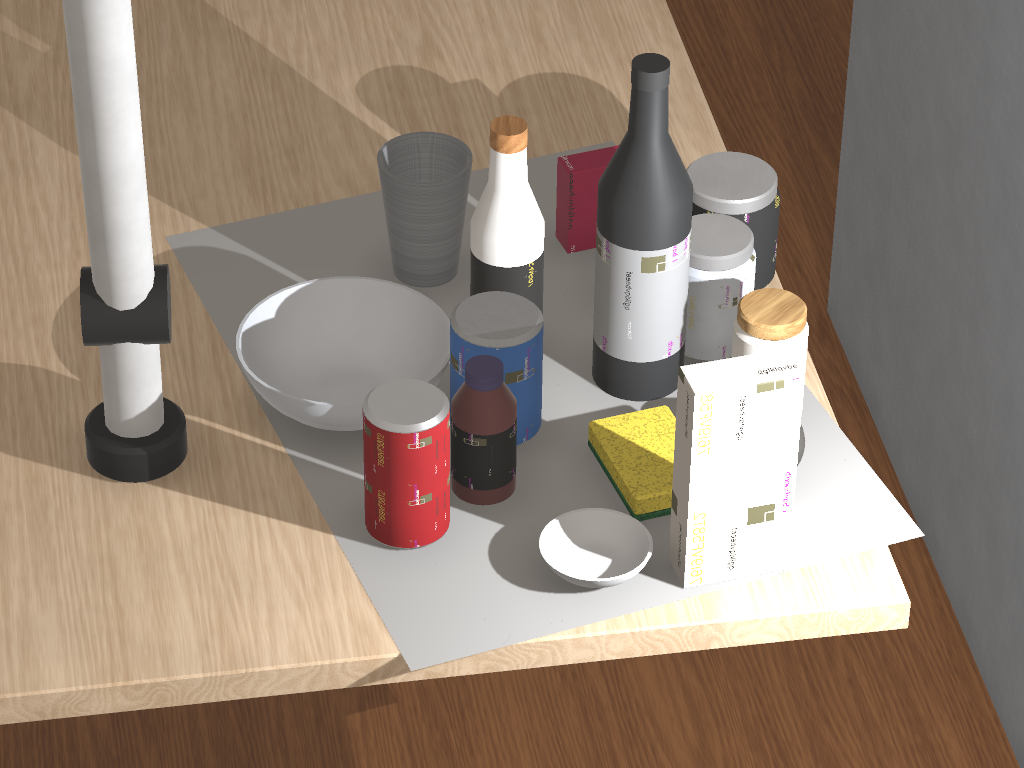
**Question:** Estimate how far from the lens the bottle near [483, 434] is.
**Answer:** 8.2 feet

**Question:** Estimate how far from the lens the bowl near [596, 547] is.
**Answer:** 8.2 feet

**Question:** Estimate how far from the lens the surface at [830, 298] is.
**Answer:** 13.3 feet

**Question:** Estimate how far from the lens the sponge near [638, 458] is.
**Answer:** 8.4 feet

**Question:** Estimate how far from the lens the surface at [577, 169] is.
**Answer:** 9.1 feet

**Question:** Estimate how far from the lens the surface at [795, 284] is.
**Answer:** 13.5 feet

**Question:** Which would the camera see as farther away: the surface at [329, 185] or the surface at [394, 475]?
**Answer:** the surface at [329, 185]

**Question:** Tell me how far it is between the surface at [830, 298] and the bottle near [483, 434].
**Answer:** 5.2 feet

